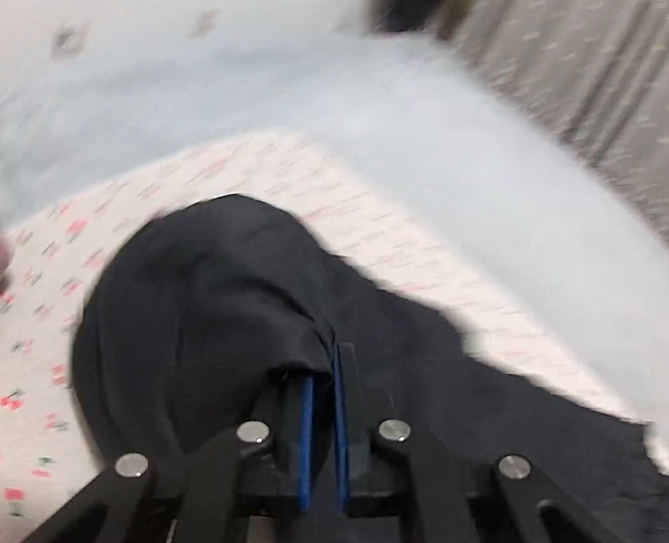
> Is pixel (415, 0) out past 0.8 meters from the camera?
(1) No
(2) Yes
(2)
> Does pixel (312, 218) sit beyond the 0.9 meters mark from the camera?
(1) Yes
(2) No
(2)
> Please report the distance between the lens and pixel (396, 18).
(1) 0.9 meters
(2) 8.1 meters
(3) 1.9 meters
(4) 4.0 meters
(3)
